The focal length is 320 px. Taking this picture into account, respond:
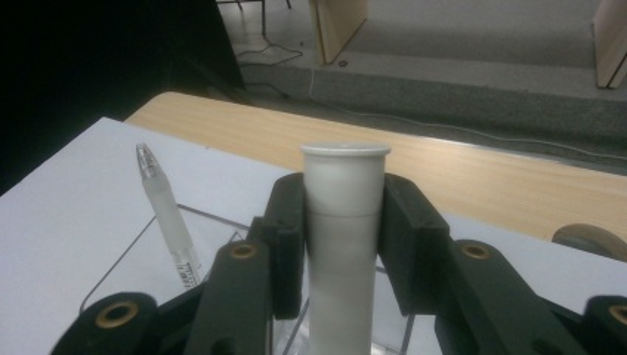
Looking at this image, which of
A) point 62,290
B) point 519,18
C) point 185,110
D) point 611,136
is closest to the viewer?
point 62,290

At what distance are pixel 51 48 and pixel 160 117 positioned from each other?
0.733 m

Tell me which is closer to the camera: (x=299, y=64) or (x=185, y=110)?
(x=185, y=110)

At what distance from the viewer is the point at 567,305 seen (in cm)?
19.5

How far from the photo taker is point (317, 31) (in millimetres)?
1564

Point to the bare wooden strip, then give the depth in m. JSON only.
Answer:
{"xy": [459, 167], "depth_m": 0.303}

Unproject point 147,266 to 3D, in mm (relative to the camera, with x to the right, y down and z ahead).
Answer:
(-138, 74, 265)

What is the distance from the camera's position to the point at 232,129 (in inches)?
15.87

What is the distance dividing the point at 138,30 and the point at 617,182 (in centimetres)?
131.4

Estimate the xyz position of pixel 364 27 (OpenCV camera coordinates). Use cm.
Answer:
(30.9, -90.2, 192.5)

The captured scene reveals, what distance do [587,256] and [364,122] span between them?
1.350m

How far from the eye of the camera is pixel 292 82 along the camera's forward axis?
1710 mm

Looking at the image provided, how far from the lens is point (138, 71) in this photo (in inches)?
44.87

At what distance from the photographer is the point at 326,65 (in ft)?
5.544

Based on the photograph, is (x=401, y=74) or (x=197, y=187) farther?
(x=401, y=74)

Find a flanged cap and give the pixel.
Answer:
(343,244)

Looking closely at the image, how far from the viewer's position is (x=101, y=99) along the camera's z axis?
1.027 metres

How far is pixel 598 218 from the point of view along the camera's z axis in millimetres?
247

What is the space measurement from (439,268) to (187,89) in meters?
1.484
